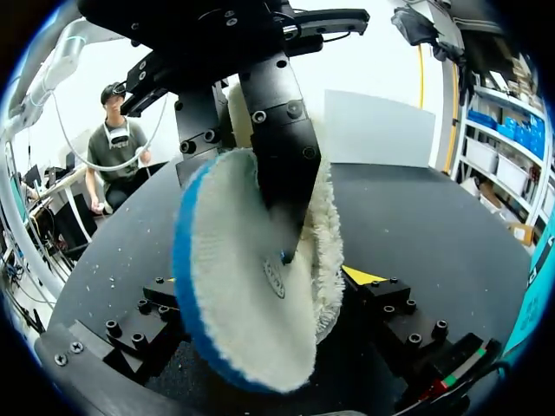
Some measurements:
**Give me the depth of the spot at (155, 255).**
I'd estimate 0.142 m.

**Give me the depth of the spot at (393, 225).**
I'd estimate 0.168 m.

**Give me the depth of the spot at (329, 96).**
I'd estimate 0.269 m.

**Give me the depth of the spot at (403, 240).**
I'd estimate 0.148 m.

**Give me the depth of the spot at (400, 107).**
I'd estimate 0.266 m.

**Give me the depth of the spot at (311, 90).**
I'd estimate 1.245 m.

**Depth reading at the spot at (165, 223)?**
0.186 m, roughly.

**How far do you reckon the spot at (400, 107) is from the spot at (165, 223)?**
roughly 0.440 m

